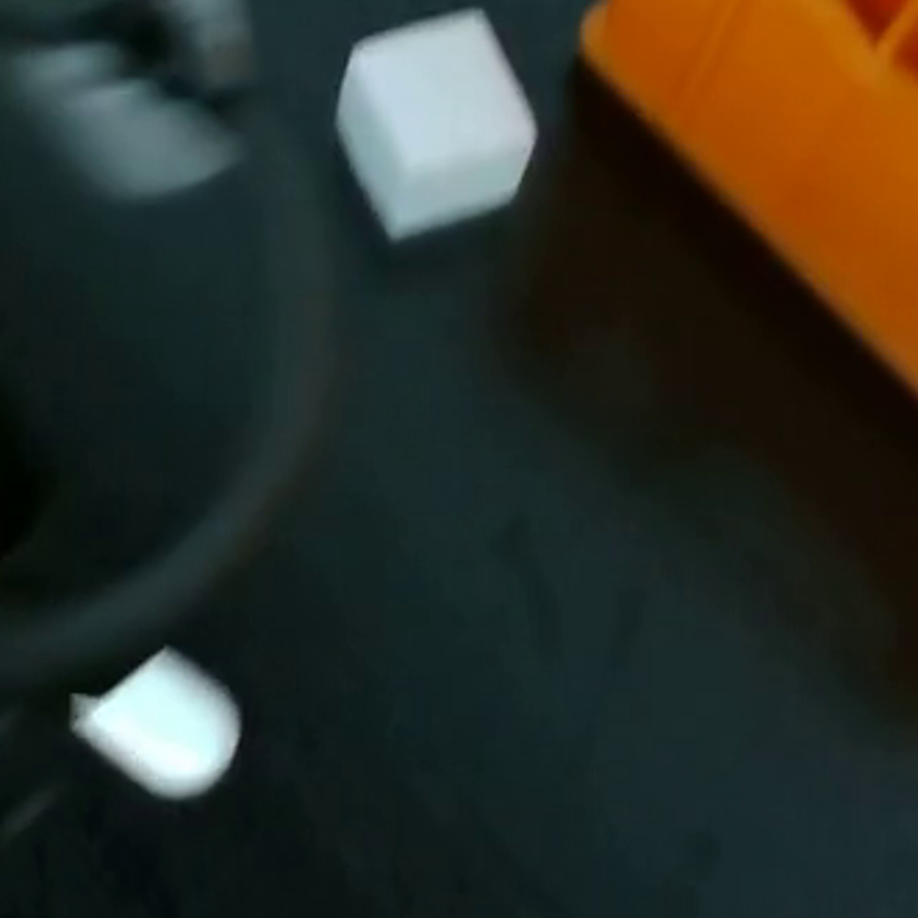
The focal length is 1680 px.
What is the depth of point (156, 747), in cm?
34.4
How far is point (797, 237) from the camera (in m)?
0.400
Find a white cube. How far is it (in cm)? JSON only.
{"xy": [439, 120], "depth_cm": 38.3}
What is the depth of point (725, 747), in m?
0.369
